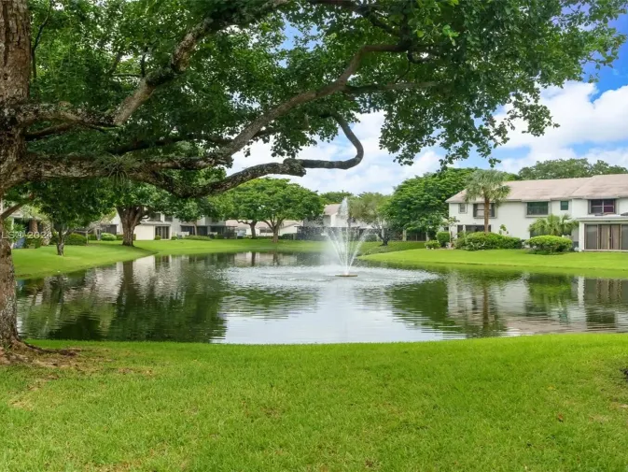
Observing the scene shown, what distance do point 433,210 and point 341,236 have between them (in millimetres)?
18016

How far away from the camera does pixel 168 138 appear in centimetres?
1168

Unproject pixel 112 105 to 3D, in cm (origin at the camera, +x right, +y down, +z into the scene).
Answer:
(-440, -285, 1262)

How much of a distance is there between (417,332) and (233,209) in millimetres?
63033

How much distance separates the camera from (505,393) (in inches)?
259

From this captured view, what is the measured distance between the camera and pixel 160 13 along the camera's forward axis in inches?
453

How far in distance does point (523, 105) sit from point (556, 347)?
471cm

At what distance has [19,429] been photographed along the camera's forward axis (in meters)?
5.23

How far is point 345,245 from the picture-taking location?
5706cm

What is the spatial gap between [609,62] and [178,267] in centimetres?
2942

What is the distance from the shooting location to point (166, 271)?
32.8m

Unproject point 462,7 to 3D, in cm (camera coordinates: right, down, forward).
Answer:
(201, -310, 784)

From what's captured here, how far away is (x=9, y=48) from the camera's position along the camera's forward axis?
826 centimetres

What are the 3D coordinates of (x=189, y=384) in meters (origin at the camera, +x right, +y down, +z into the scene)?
(-1.49, 1.78, 6.94)

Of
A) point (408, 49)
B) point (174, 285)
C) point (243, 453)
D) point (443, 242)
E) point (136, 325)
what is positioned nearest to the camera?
point (243, 453)

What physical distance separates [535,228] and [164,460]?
155 ft

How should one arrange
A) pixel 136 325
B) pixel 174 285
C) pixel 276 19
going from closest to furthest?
pixel 276 19 → pixel 136 325 → pixel 174 285

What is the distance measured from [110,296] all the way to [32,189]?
235 inches

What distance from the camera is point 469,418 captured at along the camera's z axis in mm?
5732

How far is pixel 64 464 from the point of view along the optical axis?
180 inches

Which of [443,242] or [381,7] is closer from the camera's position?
[381,7]

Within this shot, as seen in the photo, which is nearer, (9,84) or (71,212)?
(9,84)

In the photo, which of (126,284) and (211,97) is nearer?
(211,97)
